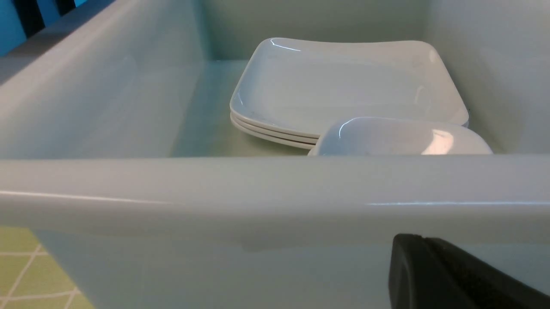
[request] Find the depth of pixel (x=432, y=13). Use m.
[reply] 0.543 meters
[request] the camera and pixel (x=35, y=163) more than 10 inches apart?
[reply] no
